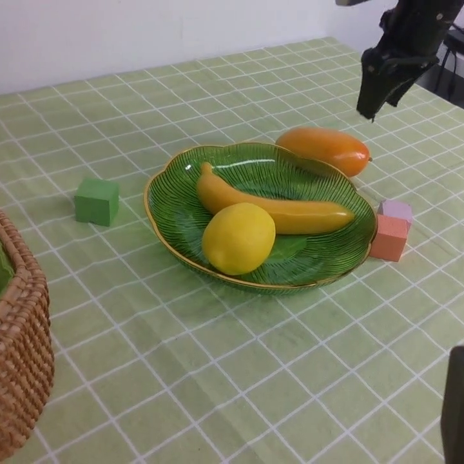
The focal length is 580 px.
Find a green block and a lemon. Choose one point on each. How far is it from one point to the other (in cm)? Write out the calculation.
Green block: pixel (96, 195), depth ≈ 59.7 cm
Lemon: pixel (239, 232), depth ≈ 55.1 cm
Offset across the image ≈ 15.5 cm
Depth offset = 59.7 - 55.1 = 4.6 cm
Total distance = sqrt(offset across the image^2 + depth offset^2) = sqrt(15.5^2 + 4.6^2) = 16.2 cm
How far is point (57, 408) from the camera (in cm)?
44.9
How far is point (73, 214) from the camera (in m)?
0.627
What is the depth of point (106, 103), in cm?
83.0
